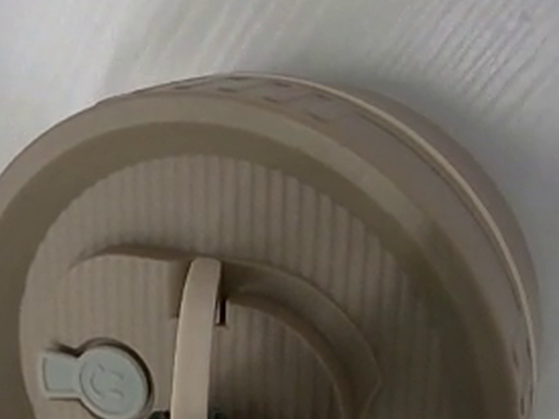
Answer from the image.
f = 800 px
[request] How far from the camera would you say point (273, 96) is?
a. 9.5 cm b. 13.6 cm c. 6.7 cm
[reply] b
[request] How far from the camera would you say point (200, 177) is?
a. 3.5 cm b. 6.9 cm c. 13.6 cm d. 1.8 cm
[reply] c
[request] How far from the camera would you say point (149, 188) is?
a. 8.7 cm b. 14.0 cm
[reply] b
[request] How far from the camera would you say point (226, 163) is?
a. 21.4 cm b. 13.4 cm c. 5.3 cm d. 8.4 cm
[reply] b
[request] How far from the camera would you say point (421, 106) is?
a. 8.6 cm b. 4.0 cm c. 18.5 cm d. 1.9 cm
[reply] c
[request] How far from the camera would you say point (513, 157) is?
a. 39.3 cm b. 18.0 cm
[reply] b
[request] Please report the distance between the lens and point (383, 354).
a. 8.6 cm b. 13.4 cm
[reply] b
